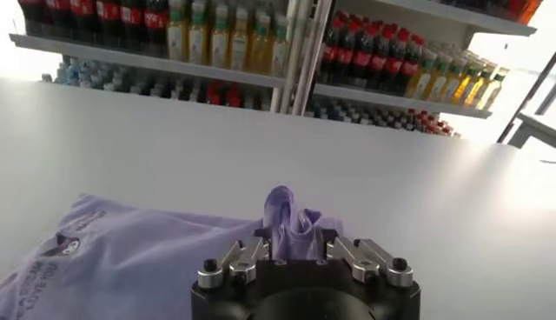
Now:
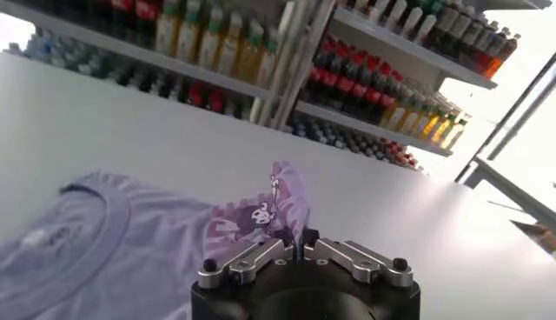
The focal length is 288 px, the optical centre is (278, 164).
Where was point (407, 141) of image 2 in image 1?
[438, 108]
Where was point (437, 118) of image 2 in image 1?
[469, 78]
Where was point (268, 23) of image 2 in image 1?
[275, 10]
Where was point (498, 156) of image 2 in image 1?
[547, 110]
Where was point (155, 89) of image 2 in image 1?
[174, 95]
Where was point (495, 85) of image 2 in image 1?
[534, 30]
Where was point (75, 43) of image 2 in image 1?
[97, 65]
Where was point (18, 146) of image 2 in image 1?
[50, 164]
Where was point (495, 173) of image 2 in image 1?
[546, 128]
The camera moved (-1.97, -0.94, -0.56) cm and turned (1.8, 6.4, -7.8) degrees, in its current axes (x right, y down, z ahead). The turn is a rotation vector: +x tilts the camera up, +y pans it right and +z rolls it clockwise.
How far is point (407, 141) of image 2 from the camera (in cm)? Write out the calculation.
Same point in image 1: (438, 108)
Lens distortion: small
Without the rotation = (438, 108) rotated by (-1.8, -6.4, 7.8) degrees = (403, 139)
Shift in x = 403 - 407 = -4 px, too small to triangulate
Depth by eye ≈ 131.7 cm
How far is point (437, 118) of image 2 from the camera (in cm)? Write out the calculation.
Same point in image 1: (469, 78)
Lens distortion: small
Without the rotation = (469, 78) rotated by (-1.8, -6.4, 7.8) degrees = (433, 116)
Shift in x = 433 - 437 = -4 px, too small to triangulate
Depth by eye ≈ 130.9 cm
